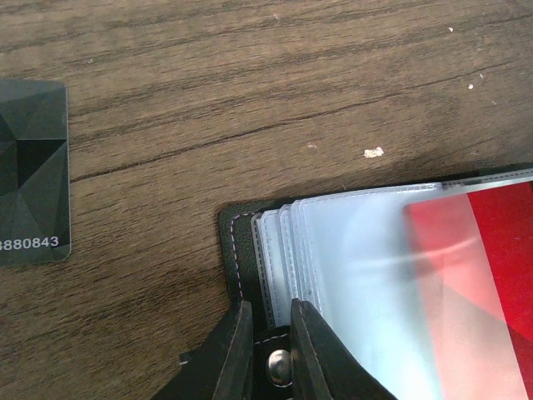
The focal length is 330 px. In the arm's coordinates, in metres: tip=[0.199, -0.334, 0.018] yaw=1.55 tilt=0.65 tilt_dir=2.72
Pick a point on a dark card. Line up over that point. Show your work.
Dark card: pixel (34, 131)
Where the gripper would land: (267, 318)
Offset right in the picture ≈ -0.069 m
Offset up in the picture ≈ 0.056 m
Picture right, in the arm's axes = (cos(yaw), sin(yaw)) = (cos(1.55), sin(1.55)) = (0.021, 1.000)
Picture up, in the arm's axes = (-sin(yaw), cos(yaw)) = (-1.000, 0.021)
Move = offset right × picture right + offset up × picture up = -0.069 × (0.021, 1.000) + 0.056 × (-1.000, 0.021) = (-0.057, -0.068) m
Goal = tip + move = (0.199, -0.334) + (-0.057, -0.068) = (0.142, -0.402) m
Distance to move = √((-0.057)² + (-0.068)²) = 0.089 m
Already lined up (within 0.02 m)? 0.089 ≥ 0.02, so no
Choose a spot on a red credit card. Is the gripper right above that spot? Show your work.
Red credit card: pixel (472, 237)
Where the gripper would land: (267, 318)
Offset right in the picture ≈ 0.079 m
Offset up in the picture ≈ 0.025 m
Picture right, in the arm's axes = (cos(yaw), sin(yaw)) = (cos(1.55), sin(1.55)) = (0.021, 1.000)
Picture up, in the arm's axes = (-sin(yaw), cos(yaw)) = (-1.000, 0.021)
Move = offset right × picture right + offset up × picture up = 0.079 × (0.021, 1.000) + 0.025 × (-1.000, 0.021) = (-0.023, 0.080) m
Goal = tip + move = (0.199, -0.334) + (-0.023, 0.080) = (0.176, -0.254) m
Distance to move = √((-0.023)² + 0.080²) = 0.083 m
Lined up (within 0.02 m)? 0.083 ≥ 0.02, so no
